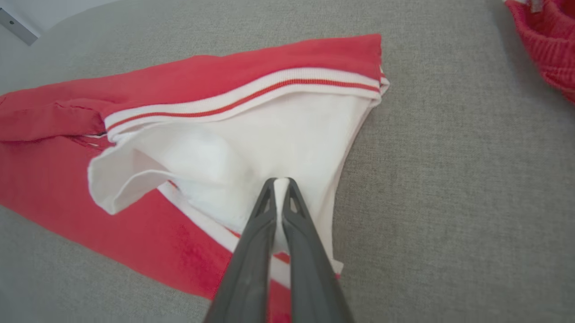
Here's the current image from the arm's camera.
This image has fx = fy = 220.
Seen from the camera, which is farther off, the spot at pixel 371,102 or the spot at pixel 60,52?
spot at pixel 60,52
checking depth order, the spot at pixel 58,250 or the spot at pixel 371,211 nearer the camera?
spot at pixel 371,211
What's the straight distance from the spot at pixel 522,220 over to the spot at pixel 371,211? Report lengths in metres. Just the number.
0.07
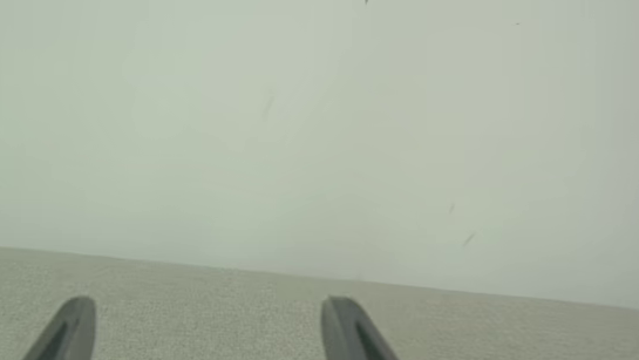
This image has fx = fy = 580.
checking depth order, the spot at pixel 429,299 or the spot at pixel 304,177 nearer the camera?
spot at pixel 429,299
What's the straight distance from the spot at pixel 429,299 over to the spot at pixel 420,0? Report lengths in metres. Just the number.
0.30
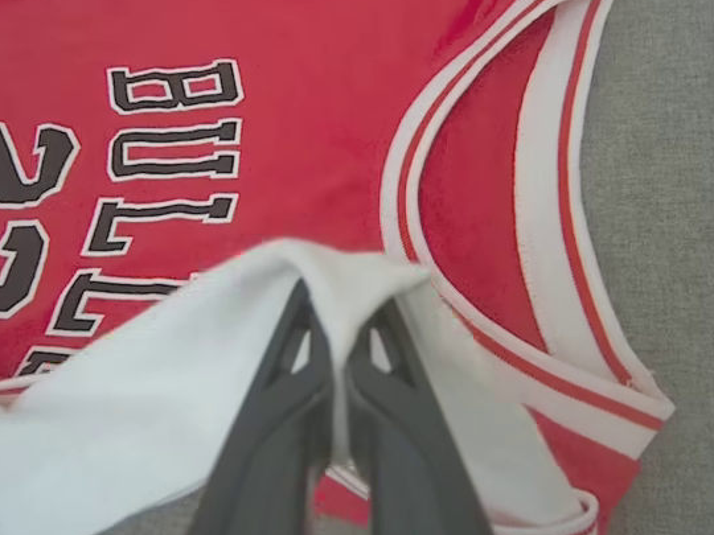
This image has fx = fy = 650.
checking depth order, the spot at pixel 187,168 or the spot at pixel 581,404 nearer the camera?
spot at pixel 581,404
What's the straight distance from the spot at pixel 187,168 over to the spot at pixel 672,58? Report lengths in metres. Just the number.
0.18
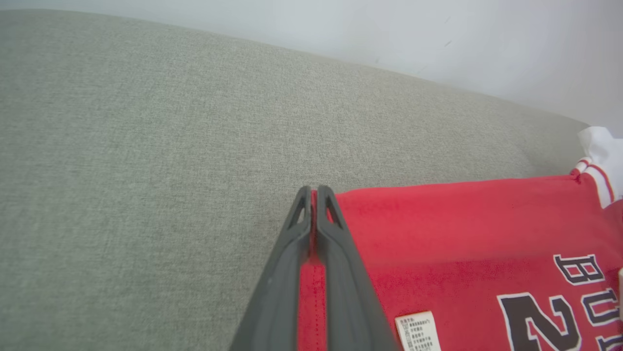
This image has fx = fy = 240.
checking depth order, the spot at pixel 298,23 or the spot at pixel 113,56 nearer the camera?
spot at pixel 113,56
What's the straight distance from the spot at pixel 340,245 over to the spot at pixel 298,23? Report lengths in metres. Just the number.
0.41
